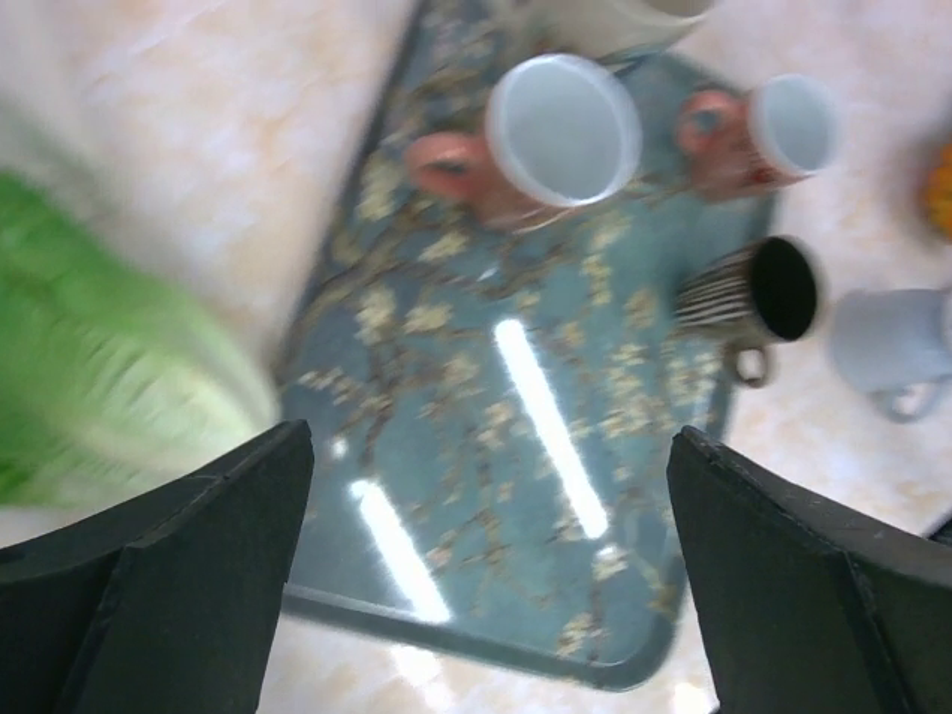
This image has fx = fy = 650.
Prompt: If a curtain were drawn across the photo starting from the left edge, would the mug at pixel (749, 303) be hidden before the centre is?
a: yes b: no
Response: b: no

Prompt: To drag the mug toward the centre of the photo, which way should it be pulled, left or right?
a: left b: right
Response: a: left

